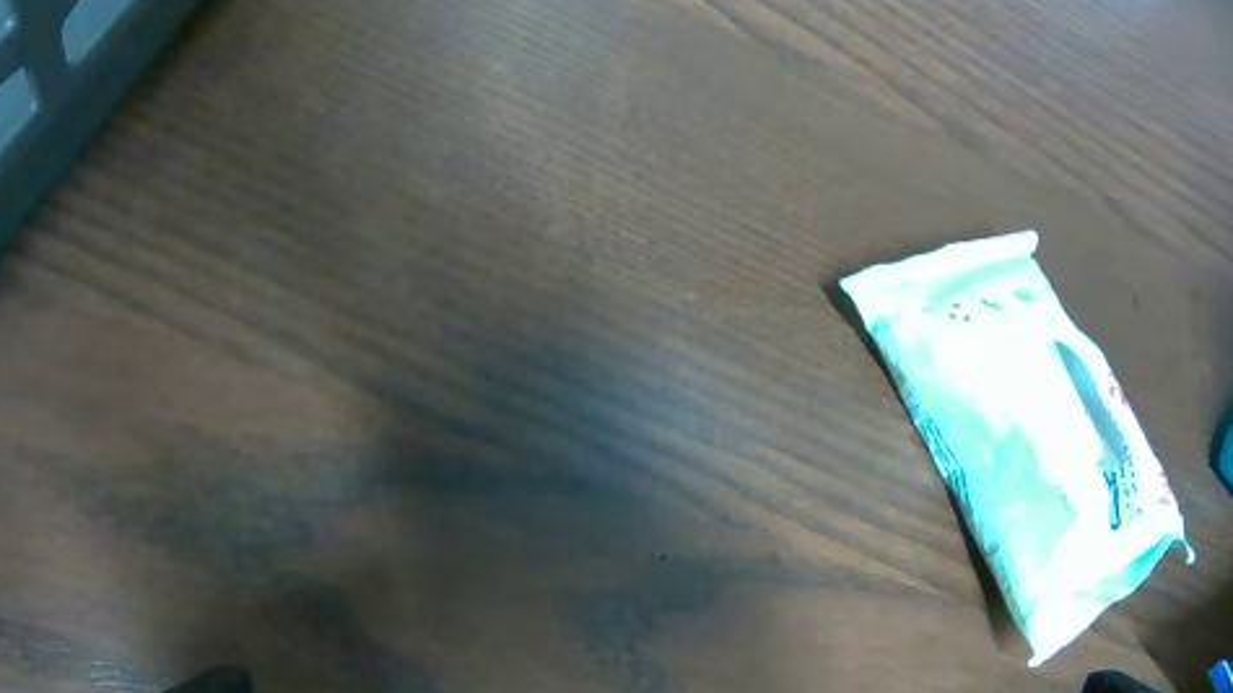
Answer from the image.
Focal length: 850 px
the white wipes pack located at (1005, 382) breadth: 5.7 cm
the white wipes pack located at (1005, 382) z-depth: 24.1 cm
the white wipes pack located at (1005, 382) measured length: 11.5 cm
